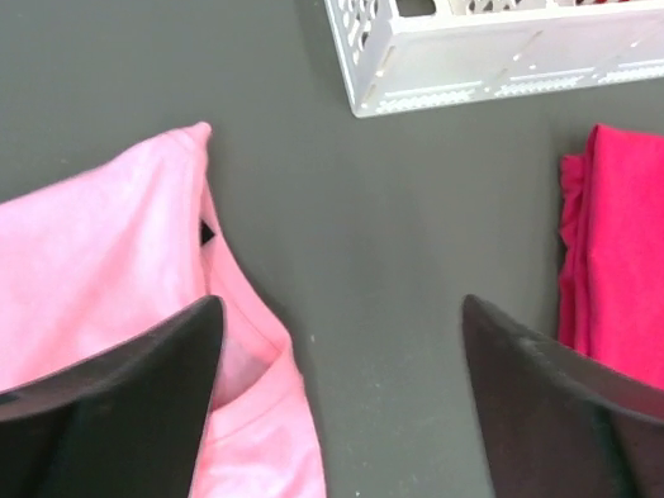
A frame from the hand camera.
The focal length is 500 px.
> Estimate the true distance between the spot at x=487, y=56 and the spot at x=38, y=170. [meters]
0.243 m
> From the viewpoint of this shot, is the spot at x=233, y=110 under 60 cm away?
yep
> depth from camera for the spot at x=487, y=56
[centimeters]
25.6 cm
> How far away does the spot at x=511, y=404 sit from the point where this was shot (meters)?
0.104 m
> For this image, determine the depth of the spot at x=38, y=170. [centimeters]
26.4 cm
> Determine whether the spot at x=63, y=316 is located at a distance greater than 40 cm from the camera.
nope
